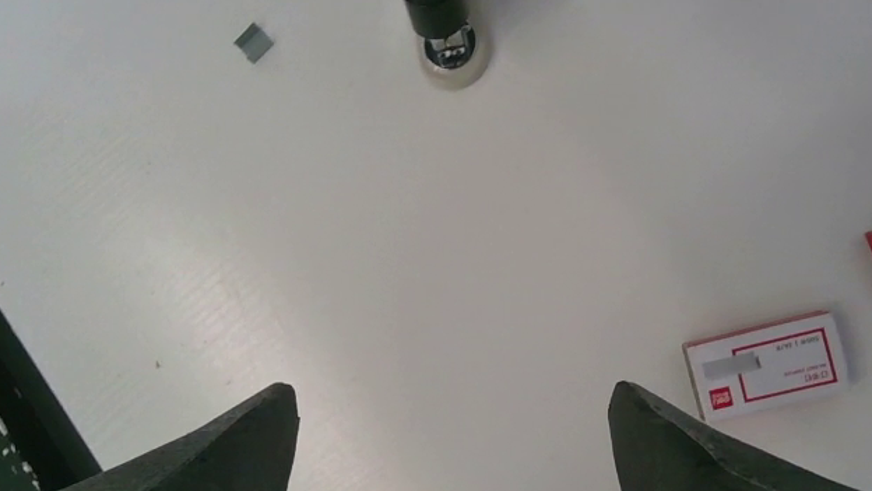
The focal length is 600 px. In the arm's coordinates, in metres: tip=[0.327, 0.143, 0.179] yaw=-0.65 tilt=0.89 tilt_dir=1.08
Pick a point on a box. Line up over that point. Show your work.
Box: at (769, 365)
Spot straight below the gripper: (515, 356)
Gap right in the image ≈ 0.122 m
Gap up in the image ≈ -0.002 m
Image right, in the arm's axes = (cos(yaw), sin(yaw)) = (cos(-0.65), sin(-0.65)) = (0.796, -0.605)
Image up, in the arm's axes = (-sin(yaw), cos(yaw)) = (0.605, 0.796)
Move = gap right * image right + gap up * image up = 0.122 * (0.796, -0.605) + (-0.002) * (0.605, 0.796) = (0.096, -0.075) m
Goal = tip + move = (0.327, 0.143) + (0.096, -0.075) = (0.423, 0.068) m
Distance to move = sqrt(0.096^2 + (-0.075)^2) = 0.122 m
Lined up already (within 0.02 m)? 0.122 >= 0.02, so no
